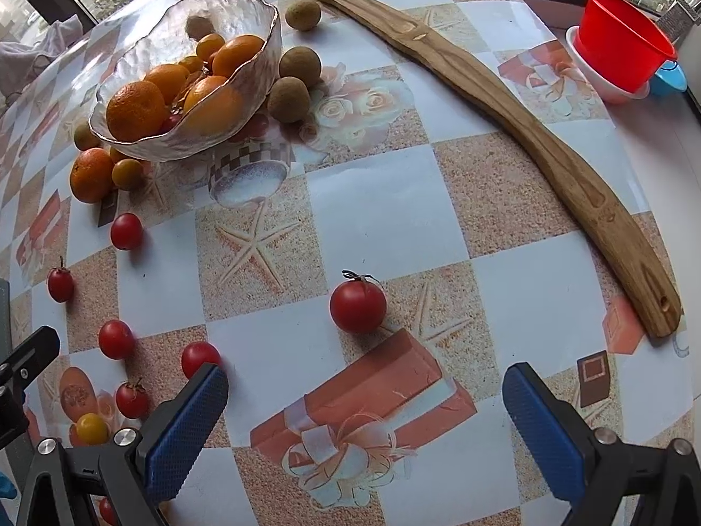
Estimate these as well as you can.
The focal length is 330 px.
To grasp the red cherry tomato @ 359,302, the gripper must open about two centimetres.
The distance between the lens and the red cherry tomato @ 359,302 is thirteen centimetres.
